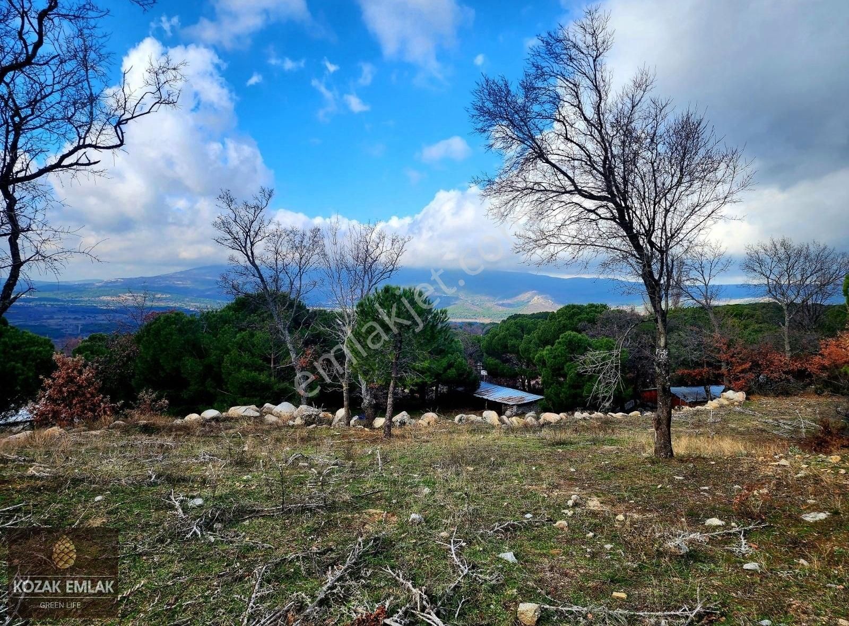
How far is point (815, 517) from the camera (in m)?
4.05
